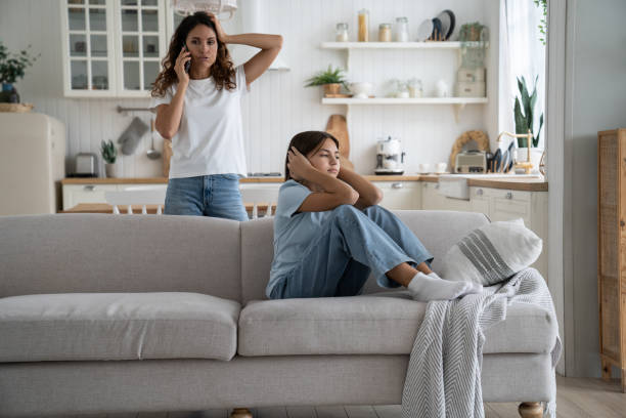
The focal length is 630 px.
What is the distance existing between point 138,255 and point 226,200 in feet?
1.28

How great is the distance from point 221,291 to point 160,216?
0.38 metres

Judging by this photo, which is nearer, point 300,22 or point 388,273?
point 388,273

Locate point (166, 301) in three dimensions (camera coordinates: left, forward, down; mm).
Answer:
(463, 1984, 292)

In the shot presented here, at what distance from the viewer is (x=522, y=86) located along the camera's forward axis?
4477mm

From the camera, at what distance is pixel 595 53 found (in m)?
2.63

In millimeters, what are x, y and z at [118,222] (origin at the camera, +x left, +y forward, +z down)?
(748, 2412, 53)

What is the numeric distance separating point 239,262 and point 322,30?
350cm

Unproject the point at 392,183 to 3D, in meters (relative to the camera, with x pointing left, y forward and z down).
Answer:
(-0.63, 4.96, -0.20)

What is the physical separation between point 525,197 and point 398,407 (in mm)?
1267

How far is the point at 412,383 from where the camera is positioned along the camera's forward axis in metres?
1.81

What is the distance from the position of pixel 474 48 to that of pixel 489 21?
10.4 inches

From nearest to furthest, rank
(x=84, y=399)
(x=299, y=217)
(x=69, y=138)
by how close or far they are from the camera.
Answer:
(x=84, y=399) < (x=299, y=217) < (x=69, y=138)

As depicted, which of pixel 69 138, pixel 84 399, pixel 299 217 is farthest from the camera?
pixel 69 138

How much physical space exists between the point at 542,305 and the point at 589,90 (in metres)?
1.19

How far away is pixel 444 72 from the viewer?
5434 millimetres

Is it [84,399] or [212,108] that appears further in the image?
[212,108]

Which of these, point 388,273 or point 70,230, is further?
point 70,230

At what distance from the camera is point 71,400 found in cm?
181

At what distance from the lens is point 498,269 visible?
6.86ft

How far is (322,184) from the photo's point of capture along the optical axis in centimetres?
221

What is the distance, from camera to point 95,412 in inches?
71.7

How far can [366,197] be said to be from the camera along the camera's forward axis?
2398 mm
